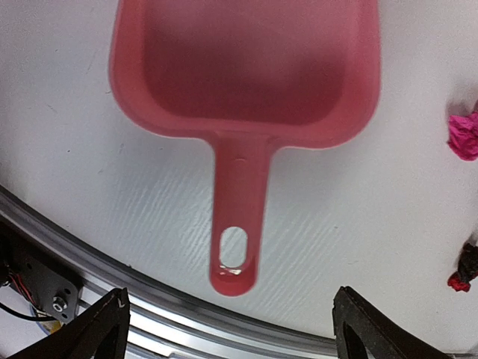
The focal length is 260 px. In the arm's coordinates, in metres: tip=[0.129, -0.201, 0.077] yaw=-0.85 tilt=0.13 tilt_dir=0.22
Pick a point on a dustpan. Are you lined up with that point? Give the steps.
Dustpan: at (246, 66)
Where the gripper would land: (227, 260)
Gap right in the picture ≈ 0.013 m
Gap up in the picture ≈ 0.094 m
Picture right, in the arm's axes = (cos(yaw), sin(yaw)) = (cos(-0.85), sin(-0.85)) = (0.660, -0.751)
Picture up, in the arm's axes = (-sin(yaw), cos(yaw)) = (0.751, 0.660)
Move = gap right × picture right + gap up × picture up = 0.013 × (0.660, -0.751) + 0.094 × (0.751, 0.660) = (0.079, 0.052) m
New position = tip + move = (0.129, -0.201) + (0.079, 0.052) = (0.208, -0.149) m
Distance to move = √(0.079² + 0.052²) = 0.095 m
Lined up (within 0.02 m)? 0.095 ≥ 0.02, so no
